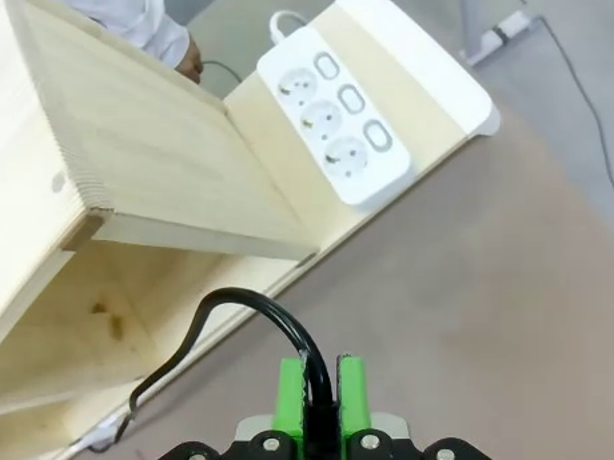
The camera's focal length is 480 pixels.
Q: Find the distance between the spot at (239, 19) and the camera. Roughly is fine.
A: About 168 centimetres.
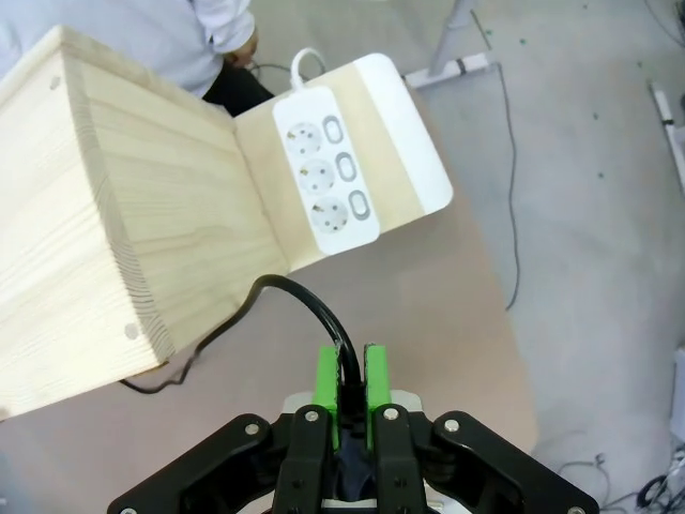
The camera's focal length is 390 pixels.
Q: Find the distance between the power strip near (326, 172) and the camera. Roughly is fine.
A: About 39 centimetres.
